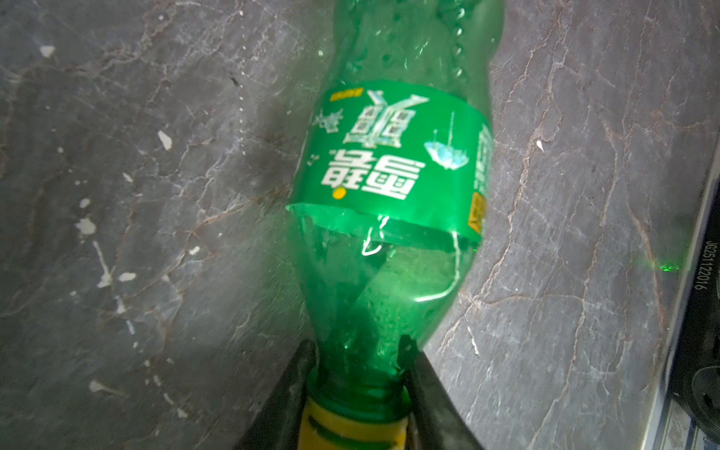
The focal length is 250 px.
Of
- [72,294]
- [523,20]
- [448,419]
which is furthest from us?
[523,20]

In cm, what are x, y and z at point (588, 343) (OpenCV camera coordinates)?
(13.7, 7.3, 15.0)

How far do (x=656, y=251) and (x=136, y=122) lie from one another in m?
0.32

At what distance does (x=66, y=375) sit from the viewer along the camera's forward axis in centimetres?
7.9

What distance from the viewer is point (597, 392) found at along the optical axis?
14.8 centimetres

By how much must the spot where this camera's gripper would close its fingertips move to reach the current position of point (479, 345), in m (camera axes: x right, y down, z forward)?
(0.061, 0.012, 0.032)

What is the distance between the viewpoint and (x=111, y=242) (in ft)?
0.28

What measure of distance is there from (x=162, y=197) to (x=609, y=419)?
25.5 cm

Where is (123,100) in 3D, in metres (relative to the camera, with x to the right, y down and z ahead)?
(-0.088, -0.039, 0.093)

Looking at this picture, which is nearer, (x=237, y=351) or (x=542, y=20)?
(x=237, y=351)

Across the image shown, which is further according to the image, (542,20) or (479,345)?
(542,20)

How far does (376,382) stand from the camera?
64 millimetres

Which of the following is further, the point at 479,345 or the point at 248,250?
the point at 479,345

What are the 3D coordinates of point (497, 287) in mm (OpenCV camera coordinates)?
(74, 38, 135)

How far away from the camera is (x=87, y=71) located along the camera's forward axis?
0.298 feet

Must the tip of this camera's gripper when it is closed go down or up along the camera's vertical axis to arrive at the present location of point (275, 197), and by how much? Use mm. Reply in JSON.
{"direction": "up", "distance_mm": 57}

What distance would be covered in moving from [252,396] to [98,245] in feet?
0.24

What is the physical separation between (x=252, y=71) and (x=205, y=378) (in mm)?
115

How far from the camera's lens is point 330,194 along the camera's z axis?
61mm

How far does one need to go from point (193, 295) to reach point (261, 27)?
0.358ft

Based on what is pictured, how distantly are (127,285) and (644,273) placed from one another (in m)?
0.29

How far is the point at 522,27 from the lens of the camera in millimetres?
169

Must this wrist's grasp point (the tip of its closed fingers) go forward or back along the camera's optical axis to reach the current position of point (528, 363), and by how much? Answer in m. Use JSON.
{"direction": "forward", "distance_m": 0.040}

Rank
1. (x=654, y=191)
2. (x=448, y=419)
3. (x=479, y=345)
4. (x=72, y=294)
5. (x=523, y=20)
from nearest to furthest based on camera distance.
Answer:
1. (x=448, y=419)
2. (x=72, y=294)
3. (x=479, y=345)
4. (x=523, y=20)
5. (x=654, y=191)

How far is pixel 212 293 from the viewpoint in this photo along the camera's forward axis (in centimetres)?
9.4

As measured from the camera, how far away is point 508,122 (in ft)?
0.50

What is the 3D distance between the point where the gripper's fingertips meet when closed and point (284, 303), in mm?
35
